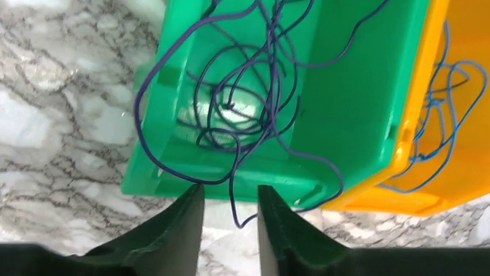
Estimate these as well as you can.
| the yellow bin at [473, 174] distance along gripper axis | 47 mm |
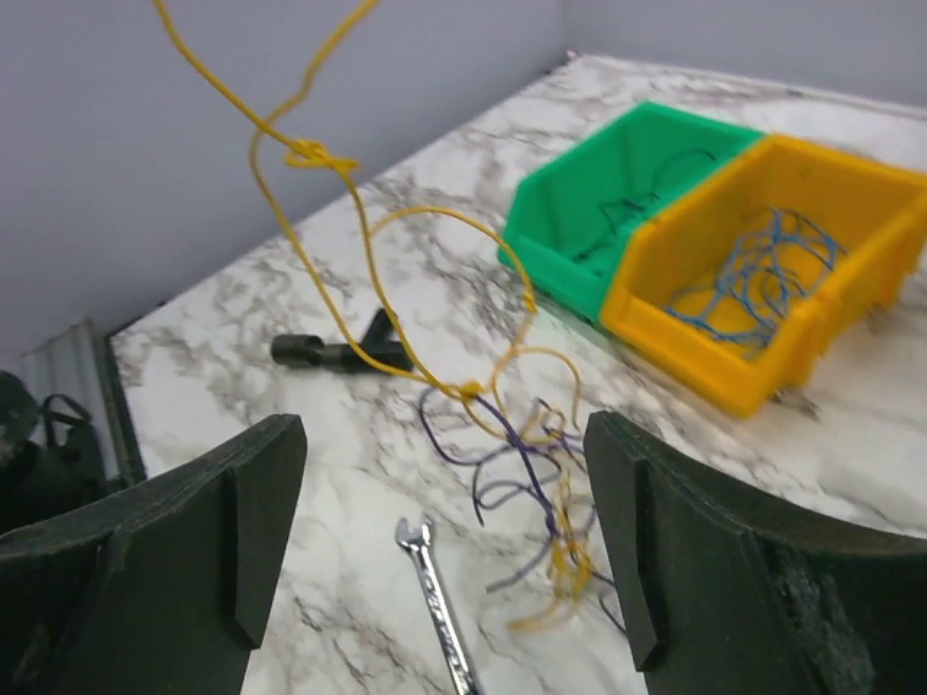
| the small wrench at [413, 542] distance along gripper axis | 55 mm |
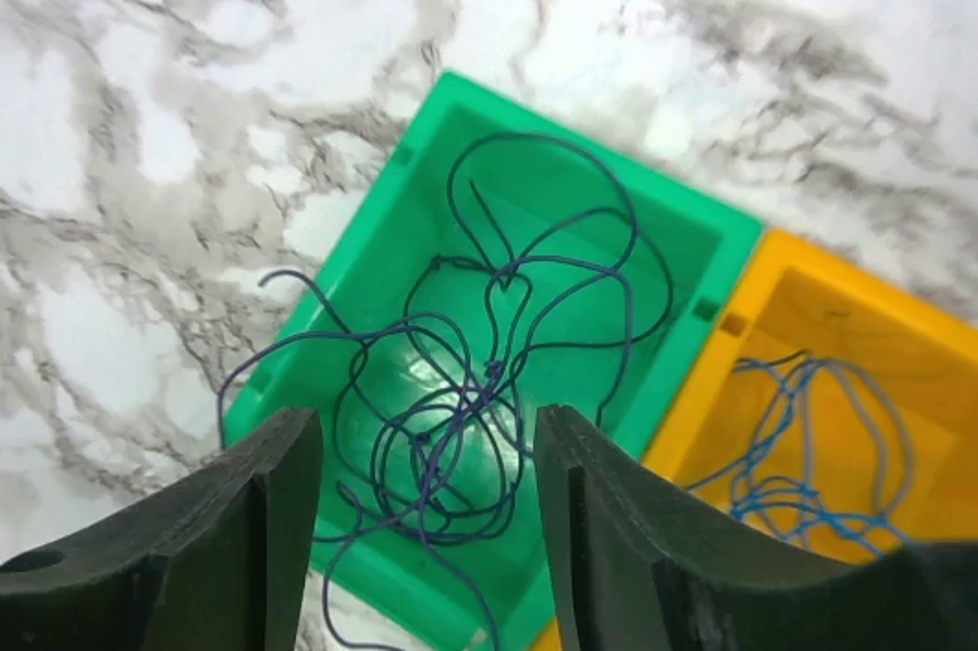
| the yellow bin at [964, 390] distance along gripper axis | 50 mm |
